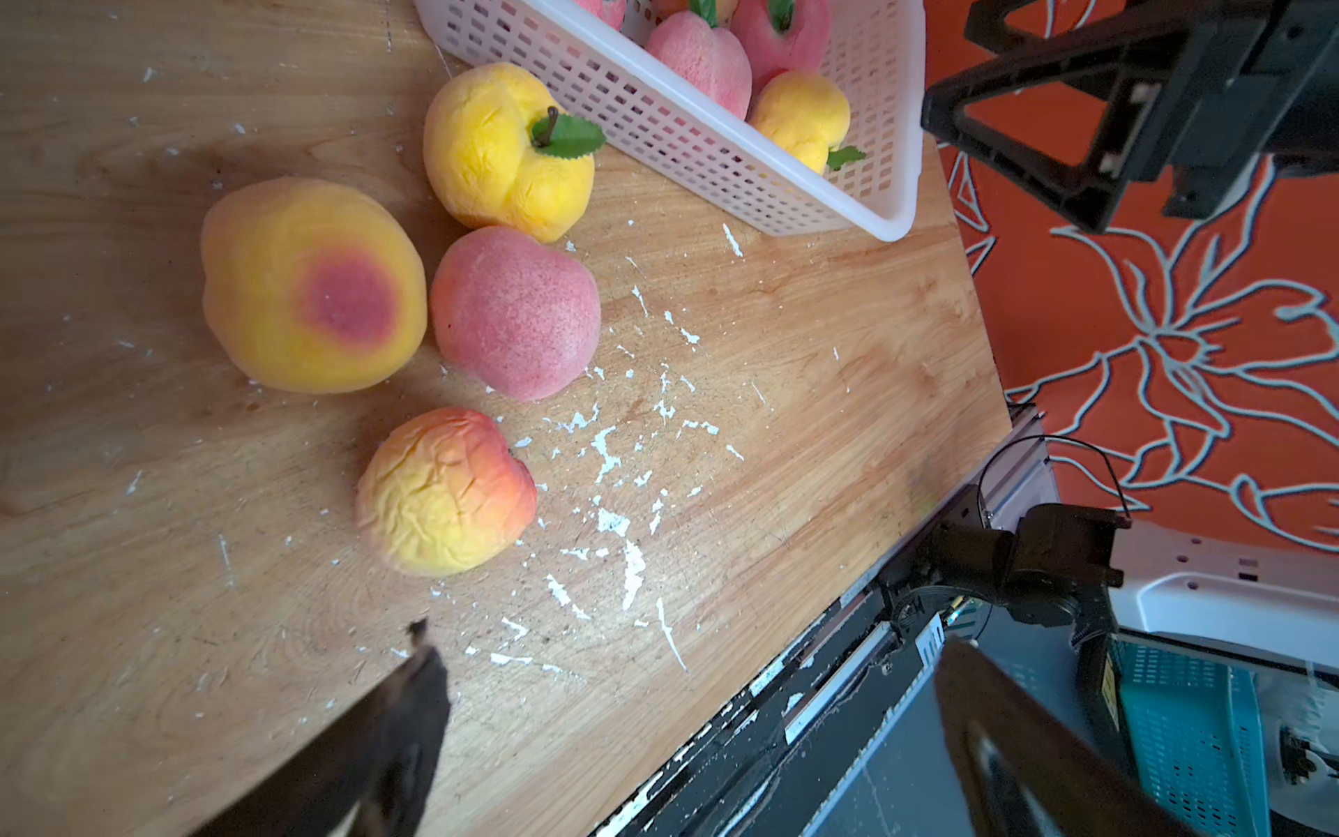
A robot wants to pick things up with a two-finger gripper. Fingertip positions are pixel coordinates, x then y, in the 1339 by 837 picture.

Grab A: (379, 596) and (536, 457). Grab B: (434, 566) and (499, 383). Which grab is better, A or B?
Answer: A

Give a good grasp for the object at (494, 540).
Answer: [[417, 392], [484, 578]]

